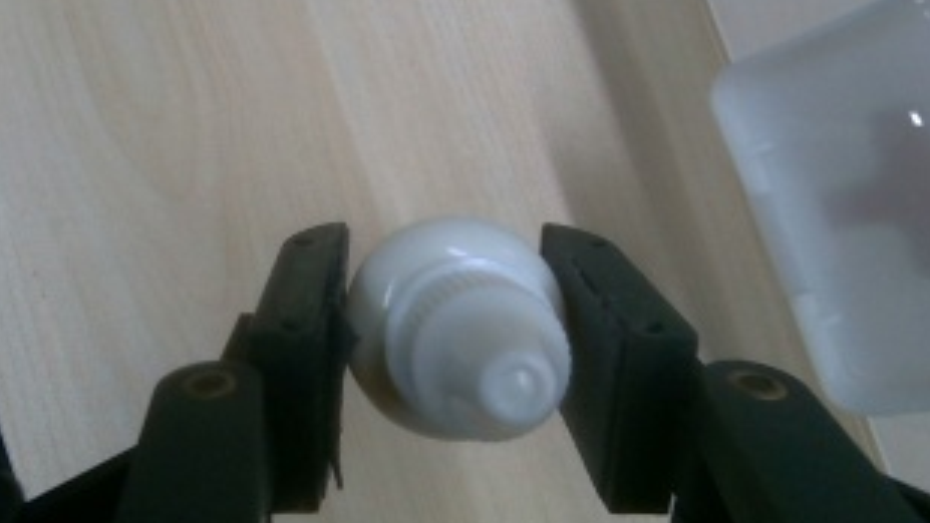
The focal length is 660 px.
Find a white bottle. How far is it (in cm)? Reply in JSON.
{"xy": [455, 305], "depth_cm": 7.7}
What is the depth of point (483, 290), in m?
0.078
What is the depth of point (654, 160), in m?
0.175
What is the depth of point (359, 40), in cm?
17.3
